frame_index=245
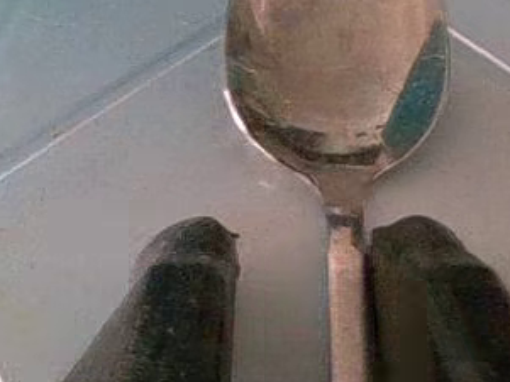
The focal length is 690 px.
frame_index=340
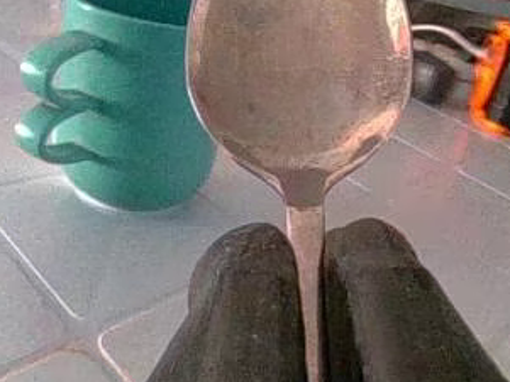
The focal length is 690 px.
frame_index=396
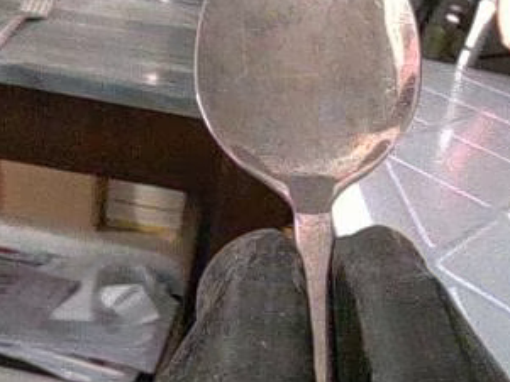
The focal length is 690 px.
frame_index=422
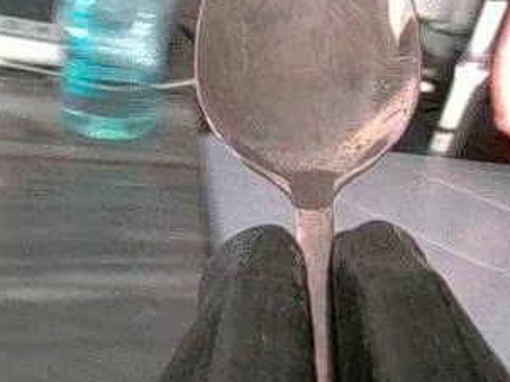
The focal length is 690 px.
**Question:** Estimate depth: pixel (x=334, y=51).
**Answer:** 4.8 inches

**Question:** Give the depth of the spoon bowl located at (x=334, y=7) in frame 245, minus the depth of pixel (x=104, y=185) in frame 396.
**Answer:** -38.7 inches

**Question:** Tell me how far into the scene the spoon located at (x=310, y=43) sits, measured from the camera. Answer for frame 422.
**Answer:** 4.8 inches

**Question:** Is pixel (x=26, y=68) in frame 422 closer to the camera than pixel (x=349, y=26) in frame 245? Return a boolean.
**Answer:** false

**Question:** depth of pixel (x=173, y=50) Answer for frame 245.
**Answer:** 5.6 inches

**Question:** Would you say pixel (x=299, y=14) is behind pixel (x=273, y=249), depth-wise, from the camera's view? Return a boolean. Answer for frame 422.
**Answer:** true

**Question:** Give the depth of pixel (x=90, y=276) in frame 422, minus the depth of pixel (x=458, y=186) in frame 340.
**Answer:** -5.4 inches

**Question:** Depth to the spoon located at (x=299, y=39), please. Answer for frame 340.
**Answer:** 4.8 inches

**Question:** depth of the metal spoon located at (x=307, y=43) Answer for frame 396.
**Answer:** 4.8 inches

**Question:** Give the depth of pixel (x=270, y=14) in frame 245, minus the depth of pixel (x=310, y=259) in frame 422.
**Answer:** 1.1 inches

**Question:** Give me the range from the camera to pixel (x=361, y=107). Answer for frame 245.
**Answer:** 4.8 inches

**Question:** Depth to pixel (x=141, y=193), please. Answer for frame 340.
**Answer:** 12.2 inches

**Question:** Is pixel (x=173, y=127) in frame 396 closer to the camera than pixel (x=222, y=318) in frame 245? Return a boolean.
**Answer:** false

